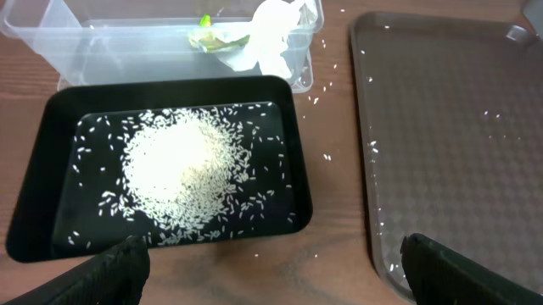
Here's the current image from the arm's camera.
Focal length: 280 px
### Distance from the jaw tips to the black tray near x=57, y=207 along the approach axis?
A) 15.8 centimeters
B) 10.5 centimeters
A)

### Give the lateral move that would center the gripper on the black tray near x=57, y=207.
A) right: 22.5 centimeters
B) left: 22.5 centimeters
B)

